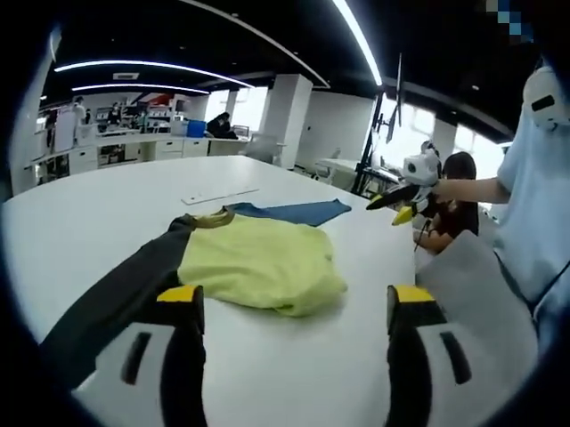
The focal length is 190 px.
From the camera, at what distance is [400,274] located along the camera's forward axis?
0.360 metres

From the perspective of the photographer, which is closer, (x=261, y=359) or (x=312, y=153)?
(x=261, y=359)

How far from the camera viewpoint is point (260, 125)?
16.126 feet

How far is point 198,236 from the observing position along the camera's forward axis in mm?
326

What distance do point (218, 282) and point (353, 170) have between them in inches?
88.67

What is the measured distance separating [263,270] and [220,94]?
7310mm

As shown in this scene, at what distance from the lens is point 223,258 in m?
0.293

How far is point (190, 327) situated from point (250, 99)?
6.482 meters

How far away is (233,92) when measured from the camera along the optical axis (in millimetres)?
5459

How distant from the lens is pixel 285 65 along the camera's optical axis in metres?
3.637

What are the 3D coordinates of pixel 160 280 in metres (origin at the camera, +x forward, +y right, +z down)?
(0.205, -0.190, 0.103)

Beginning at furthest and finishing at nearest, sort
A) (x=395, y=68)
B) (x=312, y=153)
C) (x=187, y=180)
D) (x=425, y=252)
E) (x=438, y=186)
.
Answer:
1. (x=312, y=153)
2. (x=395, y=68)
3. (x=425, y=252)
4. (x=187, y=180)
5. (x=438, y=186)

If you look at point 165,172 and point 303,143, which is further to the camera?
point 303,143

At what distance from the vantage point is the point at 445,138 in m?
3.296

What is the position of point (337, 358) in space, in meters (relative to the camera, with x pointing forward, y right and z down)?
(0.171, 0.055, 0.183)

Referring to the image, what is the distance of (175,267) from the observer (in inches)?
9.40

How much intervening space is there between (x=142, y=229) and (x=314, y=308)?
0.371 m

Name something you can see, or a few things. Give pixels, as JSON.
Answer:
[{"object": "person", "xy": [537, 213]}]
